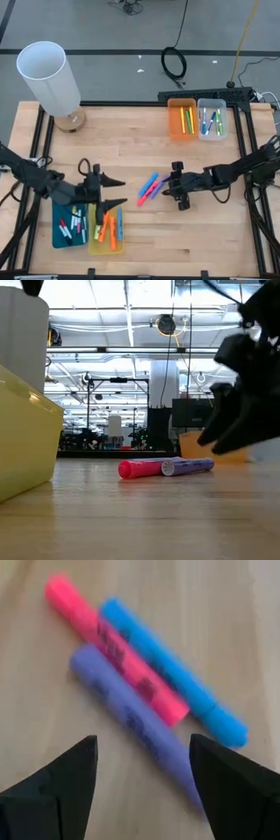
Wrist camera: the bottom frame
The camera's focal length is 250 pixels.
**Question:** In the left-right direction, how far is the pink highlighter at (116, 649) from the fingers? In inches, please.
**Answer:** 0.4 in left

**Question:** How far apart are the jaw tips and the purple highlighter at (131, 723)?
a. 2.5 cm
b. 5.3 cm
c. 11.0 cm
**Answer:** a.

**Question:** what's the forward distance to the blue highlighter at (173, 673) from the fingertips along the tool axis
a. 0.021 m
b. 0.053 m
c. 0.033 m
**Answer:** b.

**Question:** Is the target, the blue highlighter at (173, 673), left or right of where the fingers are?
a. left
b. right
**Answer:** b.

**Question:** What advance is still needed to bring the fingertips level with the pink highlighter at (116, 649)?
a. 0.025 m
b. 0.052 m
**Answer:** b.

